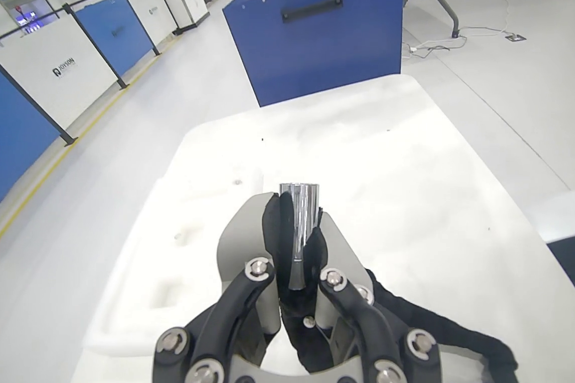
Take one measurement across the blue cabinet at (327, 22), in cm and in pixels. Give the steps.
Actual size ≈ 40.3 cm
Edges: (236, 45), (402, 5)
Size in pixels = sqrt((402 - 236)^2 + (45 - 5)^2) = 171 px
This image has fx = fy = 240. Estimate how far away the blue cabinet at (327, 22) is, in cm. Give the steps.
Distance = focal length * actual size / size in pixels = 240 * 40.3 / 171 = 56.6 cm
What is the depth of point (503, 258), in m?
0.25
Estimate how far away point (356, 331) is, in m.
0.07
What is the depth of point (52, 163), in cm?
243.8
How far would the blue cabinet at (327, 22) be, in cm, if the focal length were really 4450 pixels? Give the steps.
Distance = focal length * actual size / size in pixels = 4450 * 40.3 / 171 = 1048.7 cm
